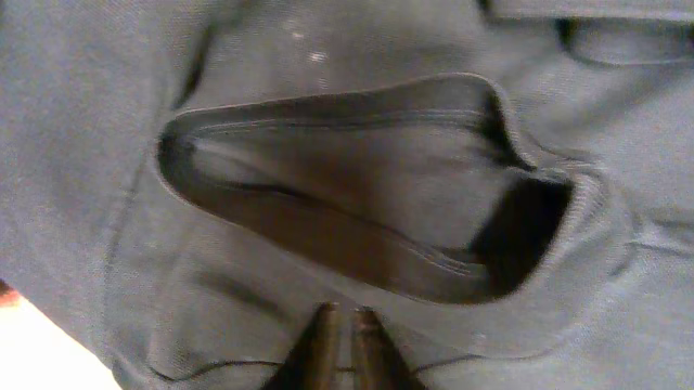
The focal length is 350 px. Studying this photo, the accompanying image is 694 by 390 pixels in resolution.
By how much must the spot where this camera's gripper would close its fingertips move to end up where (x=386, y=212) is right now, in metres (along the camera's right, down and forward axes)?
(0.016, -0.027, 0.042)

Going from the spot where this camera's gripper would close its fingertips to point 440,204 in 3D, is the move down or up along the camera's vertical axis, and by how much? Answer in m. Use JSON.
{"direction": "up", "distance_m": 0.031}

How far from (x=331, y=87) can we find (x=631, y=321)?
0.478 ft

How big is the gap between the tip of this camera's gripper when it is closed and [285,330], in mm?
58

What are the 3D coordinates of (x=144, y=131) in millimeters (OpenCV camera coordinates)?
(-81, -26, 140)

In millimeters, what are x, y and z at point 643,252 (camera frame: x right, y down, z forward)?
(110, 21, 130)

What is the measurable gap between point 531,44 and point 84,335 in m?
0.21

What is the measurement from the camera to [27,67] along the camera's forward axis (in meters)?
0.14

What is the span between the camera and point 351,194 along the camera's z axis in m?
0.14

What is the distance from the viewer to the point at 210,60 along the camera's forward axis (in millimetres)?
134

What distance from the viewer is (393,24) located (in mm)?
125

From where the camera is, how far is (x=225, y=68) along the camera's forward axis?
0.13 metres

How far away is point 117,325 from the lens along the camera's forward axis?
0.15 meters

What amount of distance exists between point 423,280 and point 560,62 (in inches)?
3.63

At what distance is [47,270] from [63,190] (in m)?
0.04

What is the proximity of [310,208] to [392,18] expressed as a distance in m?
0.08

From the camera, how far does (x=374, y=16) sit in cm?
12.6

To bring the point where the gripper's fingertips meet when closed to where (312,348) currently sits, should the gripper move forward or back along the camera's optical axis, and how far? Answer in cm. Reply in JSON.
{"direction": "back", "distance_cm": 2.8}

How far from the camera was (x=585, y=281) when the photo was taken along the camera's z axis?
129 millimetres

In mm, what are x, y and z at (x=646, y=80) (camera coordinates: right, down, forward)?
(104, -40, 121)

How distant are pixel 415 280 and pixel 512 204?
4.6cm

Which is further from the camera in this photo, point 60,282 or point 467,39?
point 60,282

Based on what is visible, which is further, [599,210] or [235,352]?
[235,352]

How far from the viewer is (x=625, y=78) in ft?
0.40
